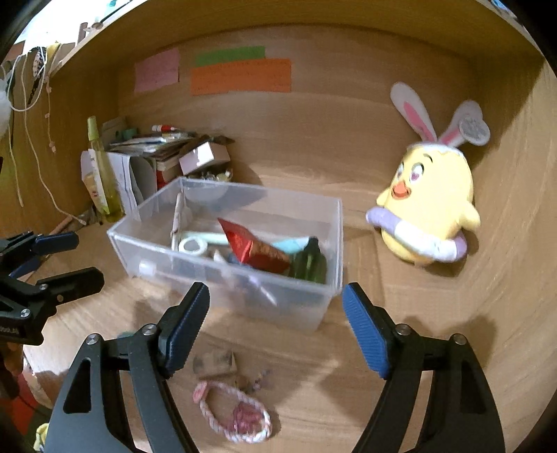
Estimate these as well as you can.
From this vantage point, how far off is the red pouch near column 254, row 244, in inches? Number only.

8.6

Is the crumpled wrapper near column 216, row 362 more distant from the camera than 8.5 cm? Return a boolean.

True

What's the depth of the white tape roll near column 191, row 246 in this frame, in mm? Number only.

270

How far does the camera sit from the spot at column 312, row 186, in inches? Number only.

15.9

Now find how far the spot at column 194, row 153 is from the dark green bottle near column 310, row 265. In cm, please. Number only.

27.7

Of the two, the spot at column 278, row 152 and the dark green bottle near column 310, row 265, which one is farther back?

spot at column 278, row 152

